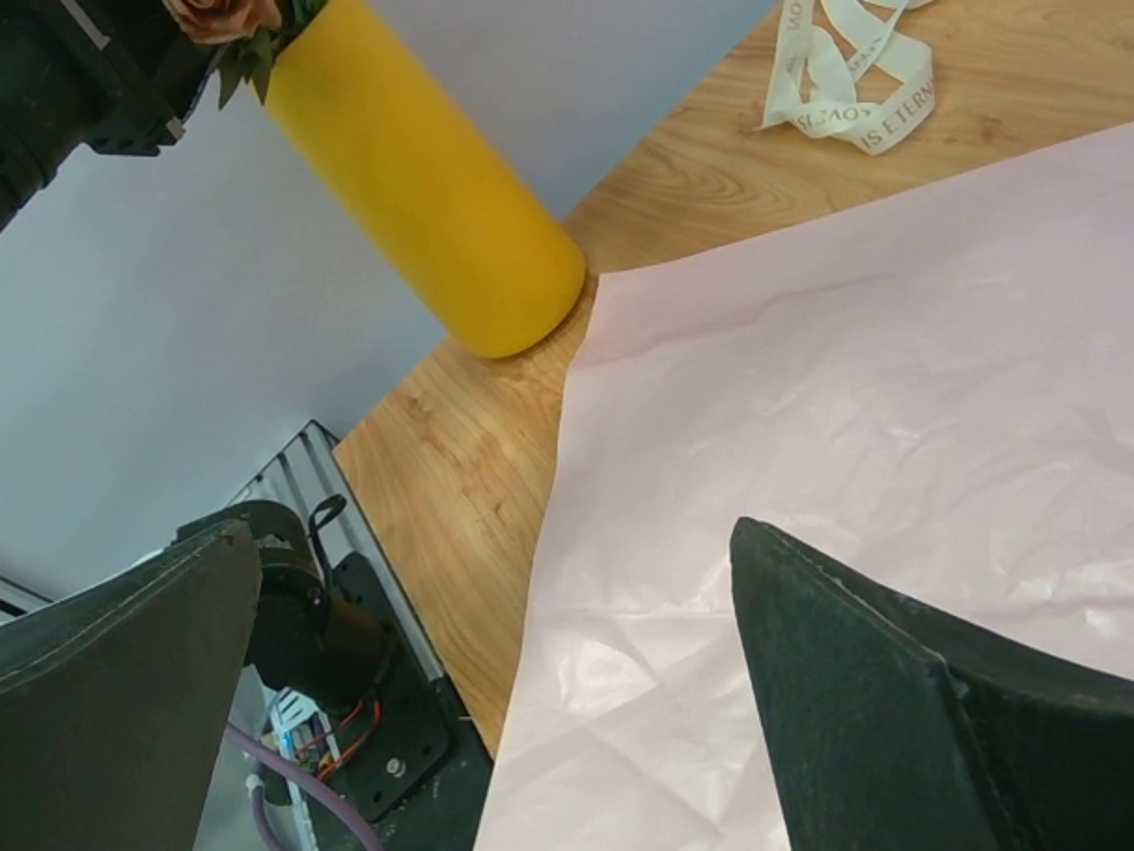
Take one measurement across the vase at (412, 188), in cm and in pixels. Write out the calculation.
Actual size ~ 10.4 cm
Opposite edges: (364, 230), (479, 132)
Size in pixels = sqrt((479 - 364)**2 + (230 - 132)**2) = 151 px
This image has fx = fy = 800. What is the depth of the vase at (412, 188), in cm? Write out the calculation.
Depth = focal length * actual size / size in pixels = 800 * 10.4 / 151 = 55.1 cm
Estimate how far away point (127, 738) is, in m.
0.098
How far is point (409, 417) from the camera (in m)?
0.677
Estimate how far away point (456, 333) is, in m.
0.624
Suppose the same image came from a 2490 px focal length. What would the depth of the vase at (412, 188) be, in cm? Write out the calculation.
Depth = focal length * actual size / size in pixels = 2490 * 10.4 / 151 = 171.5 cm
